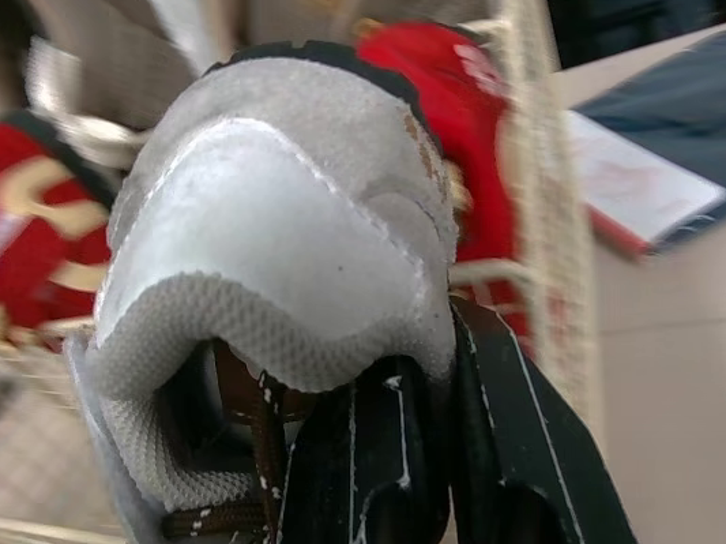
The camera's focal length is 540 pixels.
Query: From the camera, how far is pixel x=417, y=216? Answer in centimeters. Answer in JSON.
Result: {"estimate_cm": 6.8}
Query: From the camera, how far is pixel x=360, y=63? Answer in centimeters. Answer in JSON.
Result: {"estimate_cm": 8.1}
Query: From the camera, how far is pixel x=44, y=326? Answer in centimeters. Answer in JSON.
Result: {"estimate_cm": 20.4}
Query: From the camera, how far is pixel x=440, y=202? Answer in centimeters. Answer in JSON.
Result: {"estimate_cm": 7.8}
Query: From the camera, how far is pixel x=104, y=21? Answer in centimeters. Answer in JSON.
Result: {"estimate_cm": 19.9}
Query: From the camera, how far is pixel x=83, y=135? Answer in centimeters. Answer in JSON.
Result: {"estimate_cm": 20.7}
